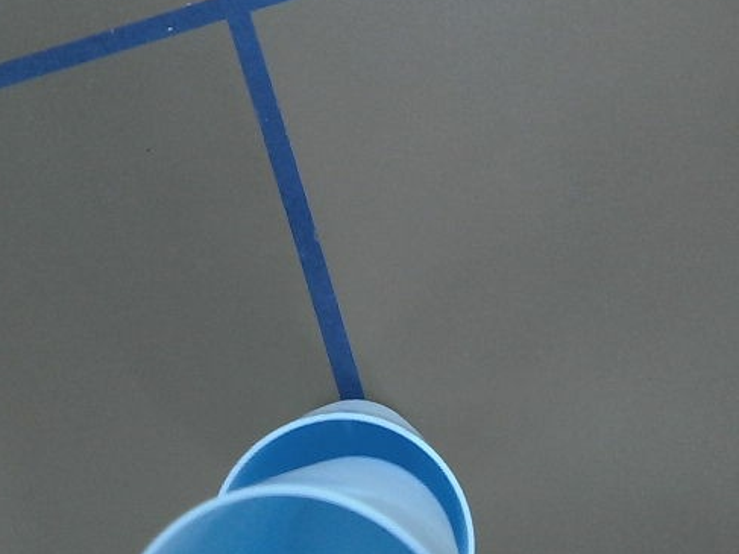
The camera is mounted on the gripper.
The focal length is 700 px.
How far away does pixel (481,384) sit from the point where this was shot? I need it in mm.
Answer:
The depth is 287 mm.
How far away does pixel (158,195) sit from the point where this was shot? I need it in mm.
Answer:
The depth is 292 mm.
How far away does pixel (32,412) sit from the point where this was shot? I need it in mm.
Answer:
The depth is 294 mm.
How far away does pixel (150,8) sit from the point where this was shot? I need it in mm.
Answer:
The depth is 293 mm.
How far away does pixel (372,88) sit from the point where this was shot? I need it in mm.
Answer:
The depth is 289 mm.
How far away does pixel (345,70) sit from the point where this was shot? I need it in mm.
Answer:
The depth is 290 mm.
